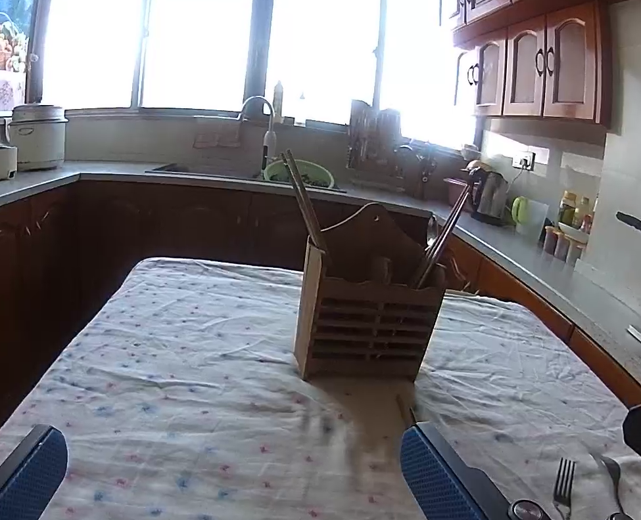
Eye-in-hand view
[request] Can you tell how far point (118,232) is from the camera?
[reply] ~4.9 ft
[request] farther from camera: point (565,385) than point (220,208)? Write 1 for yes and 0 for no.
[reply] 0
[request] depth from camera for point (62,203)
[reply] ~4.2 ft
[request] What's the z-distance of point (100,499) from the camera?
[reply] ~0.7 ft
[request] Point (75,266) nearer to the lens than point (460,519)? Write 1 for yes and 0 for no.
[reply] 0
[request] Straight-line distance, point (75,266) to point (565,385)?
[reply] ~5.6 ft
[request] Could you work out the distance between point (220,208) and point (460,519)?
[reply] ~4.9 ft
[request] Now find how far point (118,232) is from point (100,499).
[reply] ~4.8 ft
